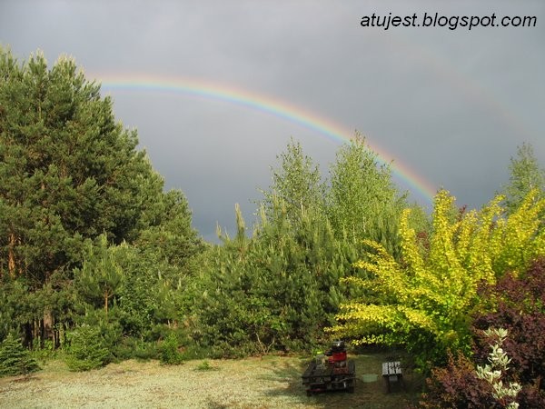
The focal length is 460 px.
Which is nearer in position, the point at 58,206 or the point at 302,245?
the point at 302,245

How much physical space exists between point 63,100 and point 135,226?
23.1 feet

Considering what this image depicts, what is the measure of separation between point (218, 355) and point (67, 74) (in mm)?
12347

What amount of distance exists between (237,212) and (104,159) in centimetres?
634

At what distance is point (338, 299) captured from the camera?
12.4 metres

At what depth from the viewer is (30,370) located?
13.4m

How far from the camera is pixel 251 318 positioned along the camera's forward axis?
13133 millimetres

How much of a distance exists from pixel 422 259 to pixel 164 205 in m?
21.2

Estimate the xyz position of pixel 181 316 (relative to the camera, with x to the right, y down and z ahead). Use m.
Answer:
(-2.95, 3.62, 14.70)

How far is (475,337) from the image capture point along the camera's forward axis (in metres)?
5.50

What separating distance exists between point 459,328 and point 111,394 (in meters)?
7.67

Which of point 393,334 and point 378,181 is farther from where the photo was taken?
point 378,181

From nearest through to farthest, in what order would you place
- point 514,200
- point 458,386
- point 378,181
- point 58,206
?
1. point 458,386
2. point 58,206
3. point 378,181
4. point 514,200

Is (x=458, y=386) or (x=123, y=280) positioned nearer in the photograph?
(x=458, y=386)

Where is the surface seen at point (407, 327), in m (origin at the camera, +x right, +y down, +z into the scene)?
(1.84, 1.68, 6.20)

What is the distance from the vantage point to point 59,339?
1698 centimetres

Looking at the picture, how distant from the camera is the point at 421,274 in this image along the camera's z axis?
20.1ft

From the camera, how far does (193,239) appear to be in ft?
92.6

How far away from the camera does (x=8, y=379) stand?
1236 centimetres

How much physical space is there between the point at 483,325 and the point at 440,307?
1.18 metres

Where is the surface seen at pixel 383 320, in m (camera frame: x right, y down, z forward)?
(1.53, 1.59, 6.24)

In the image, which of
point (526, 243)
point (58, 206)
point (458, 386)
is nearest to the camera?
point (458, 386)

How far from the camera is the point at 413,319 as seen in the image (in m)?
5.72
